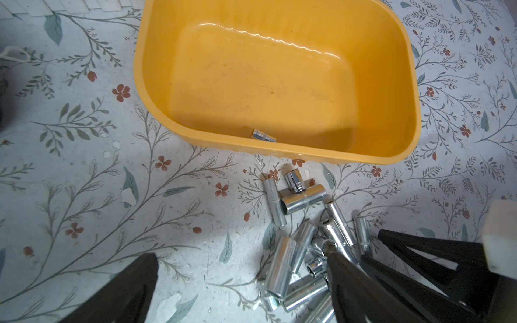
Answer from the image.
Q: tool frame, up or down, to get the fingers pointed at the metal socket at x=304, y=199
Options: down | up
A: down
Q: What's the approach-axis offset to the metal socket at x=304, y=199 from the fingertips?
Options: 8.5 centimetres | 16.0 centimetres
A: 8.5 centimetres
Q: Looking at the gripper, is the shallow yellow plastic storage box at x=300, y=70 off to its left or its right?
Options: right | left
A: right
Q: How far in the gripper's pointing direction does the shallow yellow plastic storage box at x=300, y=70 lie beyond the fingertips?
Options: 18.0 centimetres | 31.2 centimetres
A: 18.0 centimetres
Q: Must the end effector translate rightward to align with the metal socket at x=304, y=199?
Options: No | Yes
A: Yes
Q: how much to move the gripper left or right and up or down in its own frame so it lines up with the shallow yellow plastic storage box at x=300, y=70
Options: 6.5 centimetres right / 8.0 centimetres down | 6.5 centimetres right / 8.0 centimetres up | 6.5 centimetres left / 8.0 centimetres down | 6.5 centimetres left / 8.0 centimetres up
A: 6.5 centimetres right / 8.0 centimetres up
